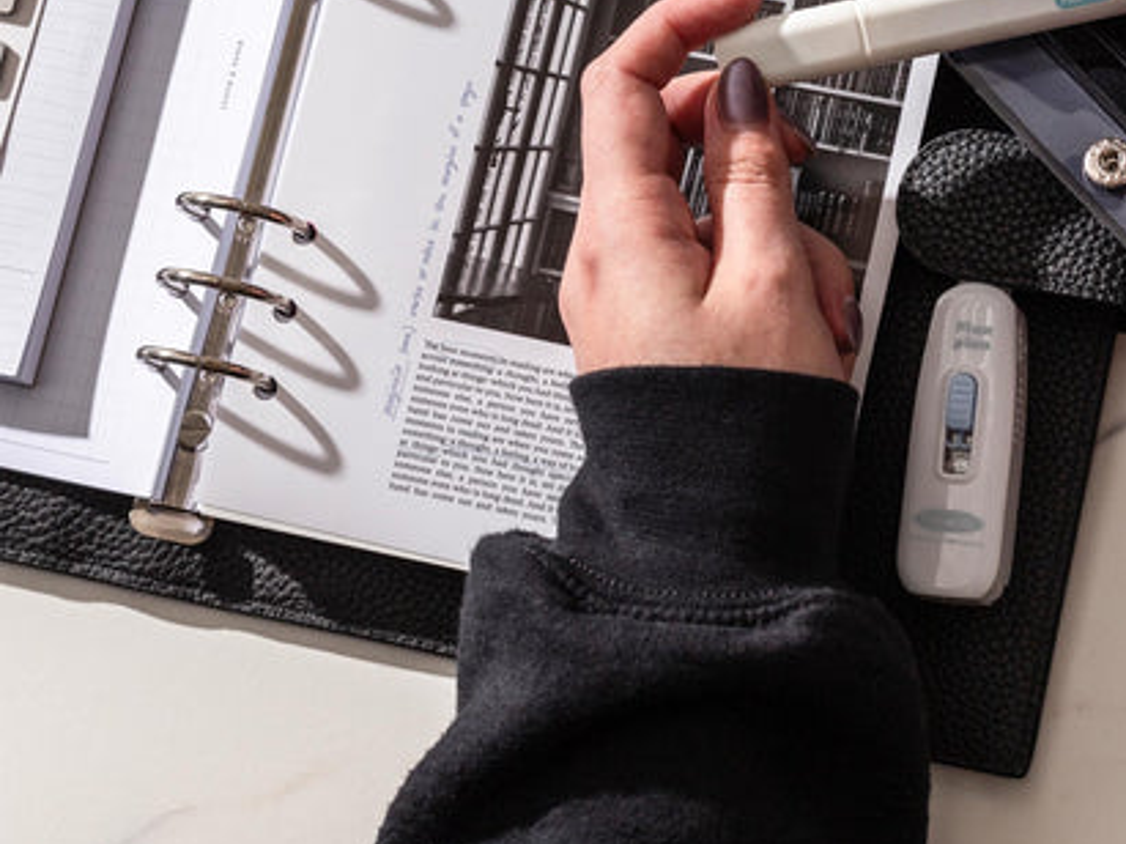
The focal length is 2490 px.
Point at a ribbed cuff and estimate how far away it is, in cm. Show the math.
Location: (710, 475)
Endpoints: (571, 483), (847, 469)
Span in the image = √((847 − 571)² + (483 − 469)²) = 276 px
Real span ≈ 6.1 cm
Depth = focal length × real span ÷ span in the image = 2490 × 6.1 ÷ 276 = 55.0 cm
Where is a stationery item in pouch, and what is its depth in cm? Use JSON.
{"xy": [946, 17], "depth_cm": 58.2}
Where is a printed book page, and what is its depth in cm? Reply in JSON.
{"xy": [489, 124], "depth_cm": 63.0}
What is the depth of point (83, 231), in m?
0.634
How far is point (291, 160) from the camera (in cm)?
62.8
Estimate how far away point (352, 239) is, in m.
0.628
